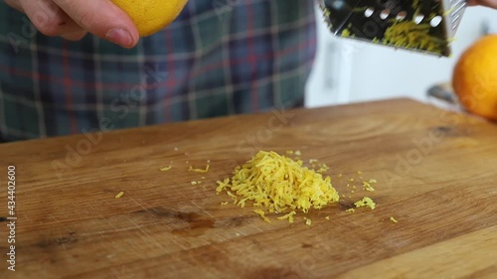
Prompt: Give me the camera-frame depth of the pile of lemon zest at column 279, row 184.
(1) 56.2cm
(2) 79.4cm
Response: (1) 56.2cm

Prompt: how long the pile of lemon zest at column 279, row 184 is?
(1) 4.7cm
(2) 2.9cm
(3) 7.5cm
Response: (3) 7.5cm

